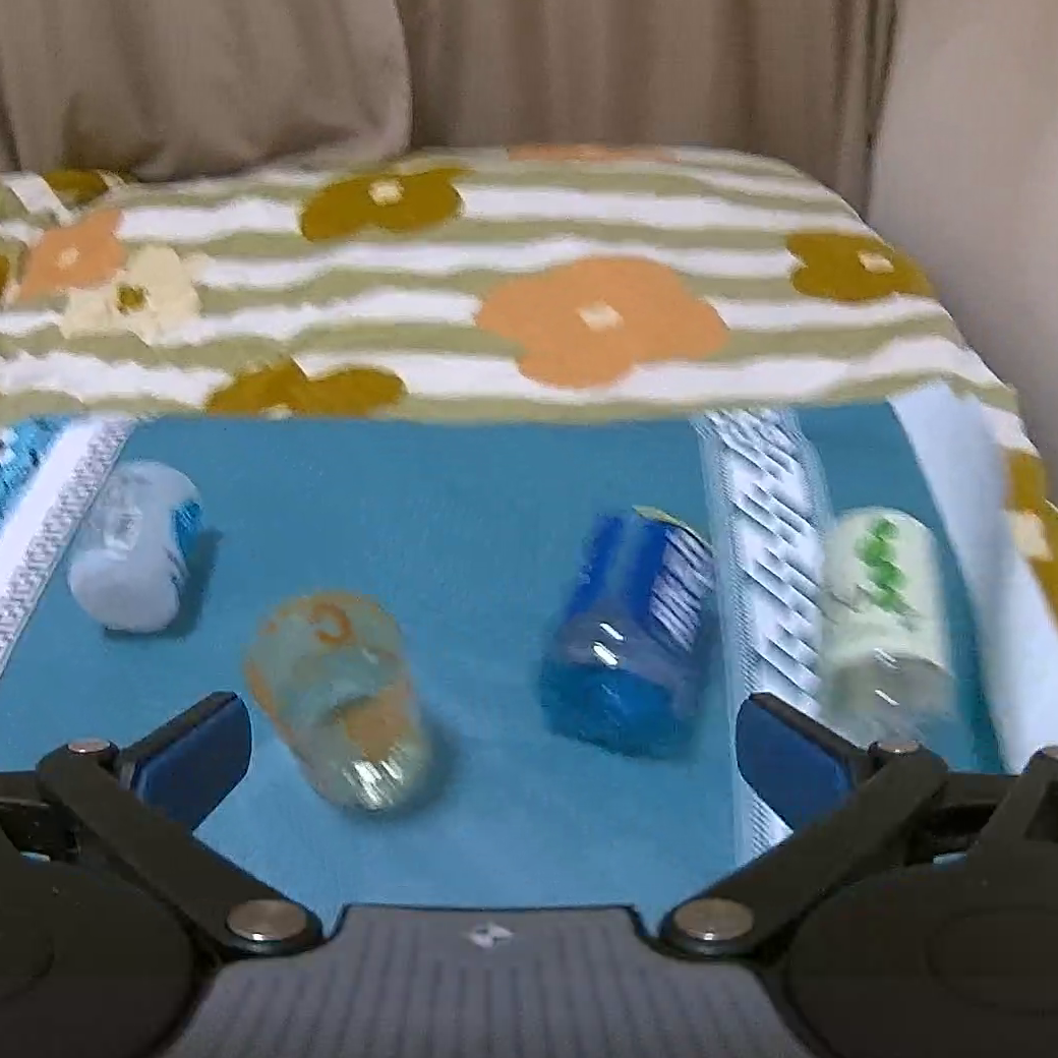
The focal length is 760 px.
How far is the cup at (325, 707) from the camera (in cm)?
28.5
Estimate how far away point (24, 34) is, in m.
1.106
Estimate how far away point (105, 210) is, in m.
1.204
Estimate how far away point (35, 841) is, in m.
0.078
